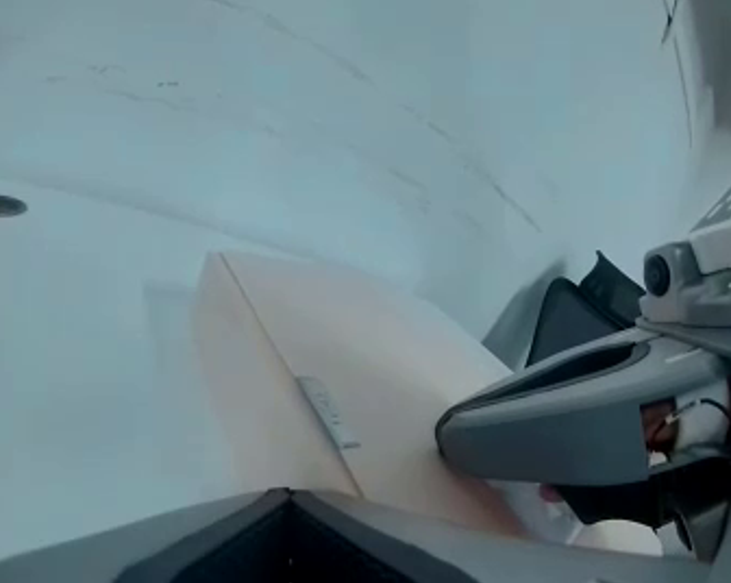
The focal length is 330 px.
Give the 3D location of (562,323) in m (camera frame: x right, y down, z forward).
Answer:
(0.628, 0.087, 1.008)

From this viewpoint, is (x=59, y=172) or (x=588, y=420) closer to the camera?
(x=588, y=420)

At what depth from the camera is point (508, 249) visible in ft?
2.974

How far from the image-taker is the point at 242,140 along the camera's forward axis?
43.9 centimetres

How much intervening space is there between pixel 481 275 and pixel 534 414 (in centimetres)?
84.1

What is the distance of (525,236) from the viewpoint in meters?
0.926

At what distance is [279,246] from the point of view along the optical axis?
55.3 centimetres

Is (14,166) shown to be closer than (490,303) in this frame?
Yes

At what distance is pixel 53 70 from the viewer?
0.839 ft

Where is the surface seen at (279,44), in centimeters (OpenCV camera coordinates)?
(-10.4, -35.4, 40.4)

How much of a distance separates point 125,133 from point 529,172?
2.833 feet

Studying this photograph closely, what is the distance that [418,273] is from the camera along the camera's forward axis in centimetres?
76.6

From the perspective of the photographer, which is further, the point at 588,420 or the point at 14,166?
the point at 14,166

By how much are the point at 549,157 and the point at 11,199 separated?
1.075 m

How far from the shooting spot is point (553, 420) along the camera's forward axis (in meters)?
0.099

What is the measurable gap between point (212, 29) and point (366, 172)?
0.329m

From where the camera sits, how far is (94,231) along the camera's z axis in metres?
0.277
